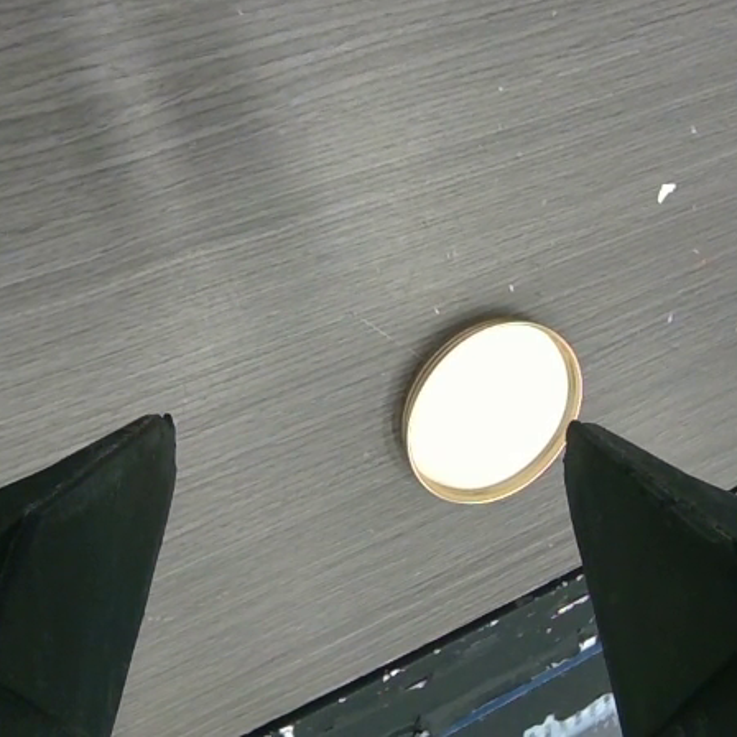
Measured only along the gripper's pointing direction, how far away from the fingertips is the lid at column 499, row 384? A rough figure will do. 101 millimeters.
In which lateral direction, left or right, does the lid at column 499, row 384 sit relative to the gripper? Right.
